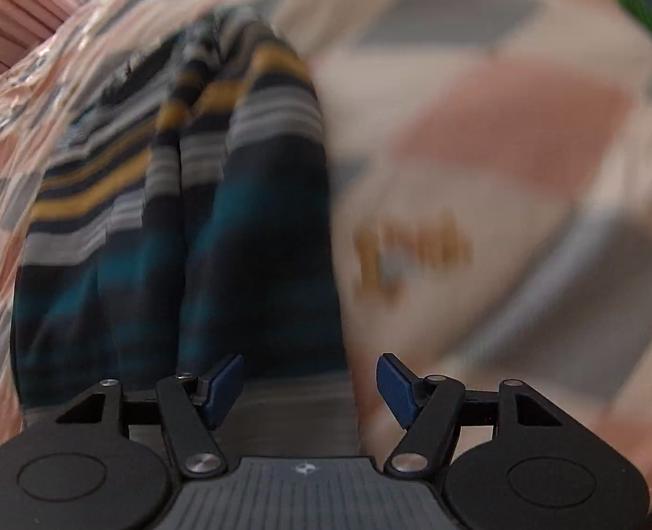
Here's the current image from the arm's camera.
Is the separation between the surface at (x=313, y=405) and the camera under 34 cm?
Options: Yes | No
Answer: Yes
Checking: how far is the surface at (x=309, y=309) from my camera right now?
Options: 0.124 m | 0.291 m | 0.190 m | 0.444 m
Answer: 0.190 m
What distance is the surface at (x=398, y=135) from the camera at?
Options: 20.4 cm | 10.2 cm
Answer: 20.4 cm
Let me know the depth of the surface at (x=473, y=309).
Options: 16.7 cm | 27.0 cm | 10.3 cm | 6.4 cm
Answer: 16.7 cm
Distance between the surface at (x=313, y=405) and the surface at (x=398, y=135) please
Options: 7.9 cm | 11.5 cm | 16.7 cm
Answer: 16.7 cm
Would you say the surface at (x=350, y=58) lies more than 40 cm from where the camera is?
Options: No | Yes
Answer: No
